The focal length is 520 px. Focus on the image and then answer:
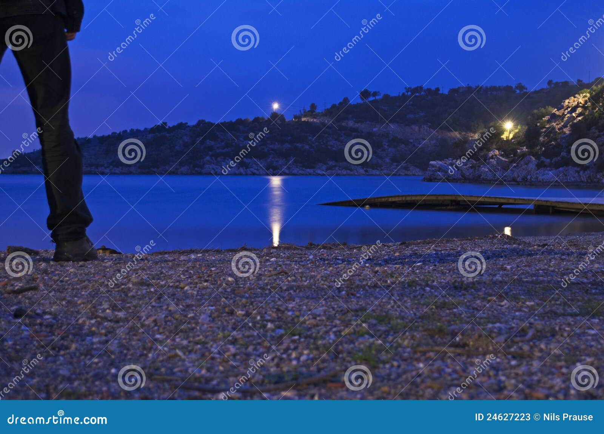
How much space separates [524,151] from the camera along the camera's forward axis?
45250mm

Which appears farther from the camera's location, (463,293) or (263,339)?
(463,293)

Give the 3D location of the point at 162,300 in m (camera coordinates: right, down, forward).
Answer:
(-1.09, 0.65, 4.04)

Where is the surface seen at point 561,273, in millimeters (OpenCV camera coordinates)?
(2543, 552, 5062)

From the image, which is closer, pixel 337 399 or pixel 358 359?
pixel 337 399

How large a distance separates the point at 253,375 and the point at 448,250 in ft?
16.6

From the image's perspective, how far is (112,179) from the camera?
70.4 metres

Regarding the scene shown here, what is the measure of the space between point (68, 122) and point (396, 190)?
129ft

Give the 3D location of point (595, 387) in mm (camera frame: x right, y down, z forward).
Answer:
(1362, 792, 2400)

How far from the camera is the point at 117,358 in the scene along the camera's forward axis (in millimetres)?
2881

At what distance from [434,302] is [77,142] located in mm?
3837

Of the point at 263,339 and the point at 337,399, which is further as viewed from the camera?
the point at 263,339

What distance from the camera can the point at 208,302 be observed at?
13.1 ft

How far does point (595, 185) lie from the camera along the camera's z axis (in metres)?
34.9

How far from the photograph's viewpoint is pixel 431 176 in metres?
51.2

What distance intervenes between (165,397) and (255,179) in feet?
231

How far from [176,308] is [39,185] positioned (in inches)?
2150

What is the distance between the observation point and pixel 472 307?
384 centimetres

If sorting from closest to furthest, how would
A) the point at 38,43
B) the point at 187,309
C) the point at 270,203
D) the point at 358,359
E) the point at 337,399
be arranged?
the point at 337,399
the point at 358,359
the point at 187,309
the point at 38,43
the point at 270,203

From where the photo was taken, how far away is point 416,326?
3.38 m

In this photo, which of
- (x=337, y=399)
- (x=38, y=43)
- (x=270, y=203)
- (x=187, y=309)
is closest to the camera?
(x=337, y=399)

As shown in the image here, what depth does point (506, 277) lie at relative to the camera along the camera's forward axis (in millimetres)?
4891

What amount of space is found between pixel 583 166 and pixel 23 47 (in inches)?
1648
